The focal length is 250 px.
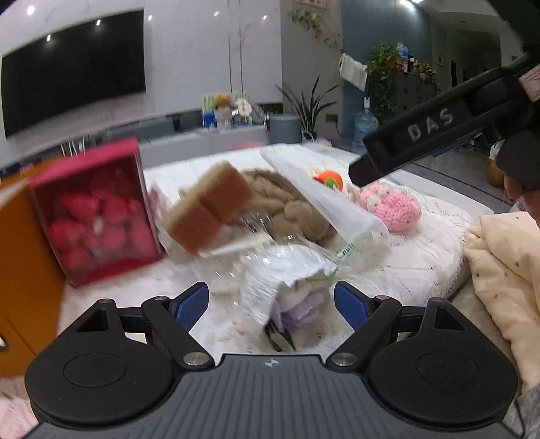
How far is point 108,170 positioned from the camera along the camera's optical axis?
0.193 meters

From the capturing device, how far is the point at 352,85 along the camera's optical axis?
229.9 centimetres

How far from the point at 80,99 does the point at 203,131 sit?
983 mm

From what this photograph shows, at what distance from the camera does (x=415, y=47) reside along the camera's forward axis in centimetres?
244.9

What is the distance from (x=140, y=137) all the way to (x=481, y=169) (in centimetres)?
357.0

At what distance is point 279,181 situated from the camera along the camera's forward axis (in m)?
0.272

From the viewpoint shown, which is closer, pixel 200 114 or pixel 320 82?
pixel 200 114

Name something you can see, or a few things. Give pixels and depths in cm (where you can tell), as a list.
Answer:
- white cloth packet [323, 199]: 24.1 cm
- brown sponge block [211, 210]: 17.7 cm
- pink crochet paw [395, 205]: 27.2 cm
- plastic-wrapped lilac flower [301, 306]
- tan plush braid [296, 205]: 24.5 cm
- cream blanket [506, 270]

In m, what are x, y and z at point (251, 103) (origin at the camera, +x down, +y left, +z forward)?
(-1.017, 0.160, 1.940)

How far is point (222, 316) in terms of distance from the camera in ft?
0.648

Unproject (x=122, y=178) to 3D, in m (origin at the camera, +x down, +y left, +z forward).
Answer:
(-0.044, 0.139, 0.205)

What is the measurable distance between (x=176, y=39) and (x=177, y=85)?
390mm

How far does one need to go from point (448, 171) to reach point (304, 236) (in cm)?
251.5

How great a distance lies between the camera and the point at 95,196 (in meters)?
0.198

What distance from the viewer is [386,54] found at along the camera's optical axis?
2096mm

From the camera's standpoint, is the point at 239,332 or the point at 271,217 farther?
the point at 271,217

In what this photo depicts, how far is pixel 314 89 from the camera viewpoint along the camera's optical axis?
2042mm

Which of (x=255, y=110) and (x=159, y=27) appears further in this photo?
(x=255, y=110)
